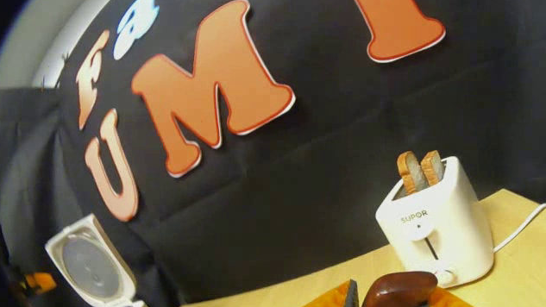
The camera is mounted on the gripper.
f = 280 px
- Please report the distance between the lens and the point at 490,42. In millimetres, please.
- Somewhere near 381 mm.
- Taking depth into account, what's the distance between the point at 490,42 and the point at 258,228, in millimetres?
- Somewhere around 677 mm.
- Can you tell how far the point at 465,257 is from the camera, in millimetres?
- Somewhere near 257 mm.
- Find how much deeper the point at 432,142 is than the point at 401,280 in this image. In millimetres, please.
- Around 366 mm deeper.
